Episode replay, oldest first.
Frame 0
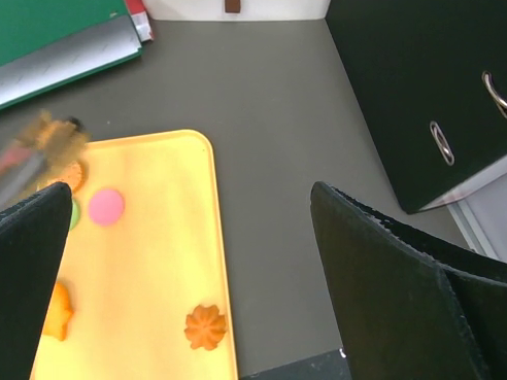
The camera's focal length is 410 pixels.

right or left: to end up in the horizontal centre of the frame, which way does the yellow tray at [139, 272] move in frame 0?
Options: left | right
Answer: right
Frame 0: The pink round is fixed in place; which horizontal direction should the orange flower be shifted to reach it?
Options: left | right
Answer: left
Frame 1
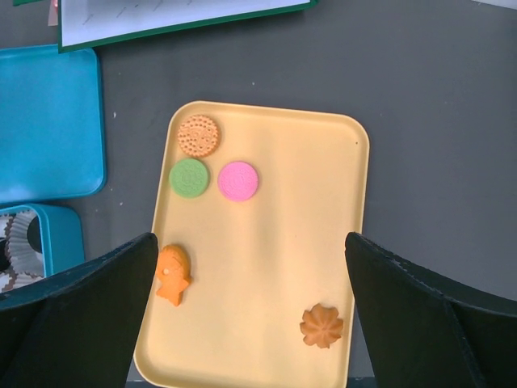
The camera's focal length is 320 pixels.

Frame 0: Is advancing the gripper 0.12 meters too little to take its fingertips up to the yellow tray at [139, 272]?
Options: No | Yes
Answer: No
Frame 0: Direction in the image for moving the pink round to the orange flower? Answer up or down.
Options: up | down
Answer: down
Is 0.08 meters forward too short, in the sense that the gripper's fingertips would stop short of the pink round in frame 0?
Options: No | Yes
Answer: Yes
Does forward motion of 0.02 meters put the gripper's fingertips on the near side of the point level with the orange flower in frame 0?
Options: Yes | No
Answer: Yes
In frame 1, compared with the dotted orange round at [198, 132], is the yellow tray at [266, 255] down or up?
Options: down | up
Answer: down
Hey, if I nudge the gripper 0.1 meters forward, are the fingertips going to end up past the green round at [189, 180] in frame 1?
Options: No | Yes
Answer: No
